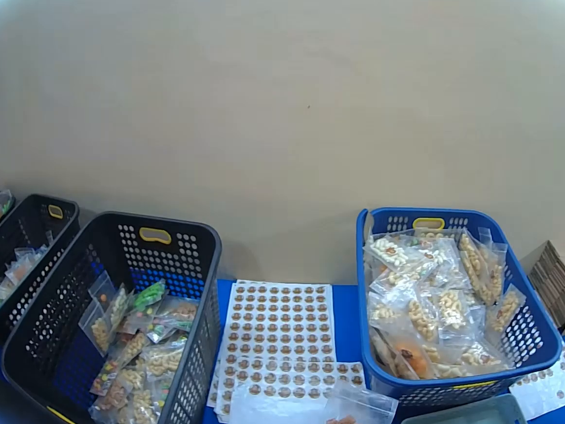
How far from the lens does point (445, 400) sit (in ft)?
1.602

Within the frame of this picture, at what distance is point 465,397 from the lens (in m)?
0.471

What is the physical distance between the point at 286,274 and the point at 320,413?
0.483 meters

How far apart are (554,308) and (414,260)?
0.726 meters

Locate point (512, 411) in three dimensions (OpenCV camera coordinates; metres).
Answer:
(0.530, 0.527, 0.455)

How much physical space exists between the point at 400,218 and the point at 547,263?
0.715 metres

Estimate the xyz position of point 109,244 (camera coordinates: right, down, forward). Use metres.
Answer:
(-0.961, 0.176, 1.427)

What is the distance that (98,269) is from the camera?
0.752 metres

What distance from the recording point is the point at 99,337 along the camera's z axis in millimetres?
663

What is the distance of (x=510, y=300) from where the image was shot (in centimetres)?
57.1

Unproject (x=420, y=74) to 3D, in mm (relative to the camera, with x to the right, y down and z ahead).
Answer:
(346, -366, 664)

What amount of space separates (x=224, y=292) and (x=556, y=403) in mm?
1159

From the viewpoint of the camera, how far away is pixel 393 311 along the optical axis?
1.972 ft

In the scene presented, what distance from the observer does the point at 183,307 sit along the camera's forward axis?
0.787 meters

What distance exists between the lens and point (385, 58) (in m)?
0.667

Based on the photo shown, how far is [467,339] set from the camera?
1.846 ft
